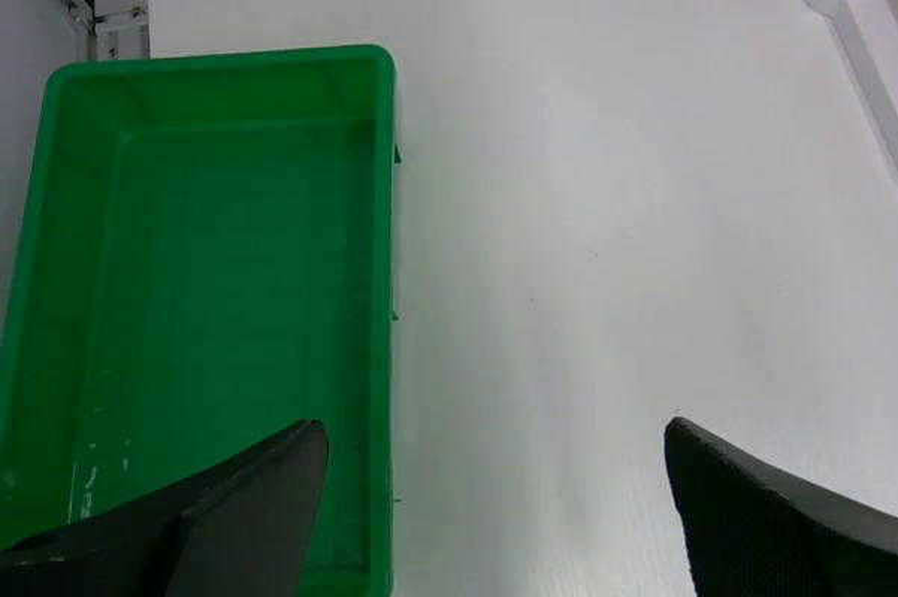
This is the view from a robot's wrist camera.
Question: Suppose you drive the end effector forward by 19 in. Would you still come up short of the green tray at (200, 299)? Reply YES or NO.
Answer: NO

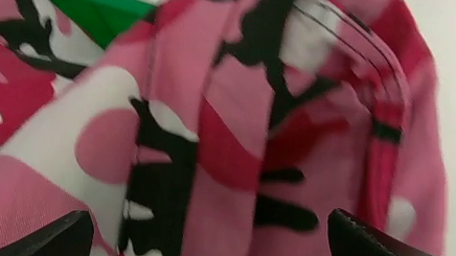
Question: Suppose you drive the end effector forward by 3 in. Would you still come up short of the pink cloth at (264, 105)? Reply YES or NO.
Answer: NO

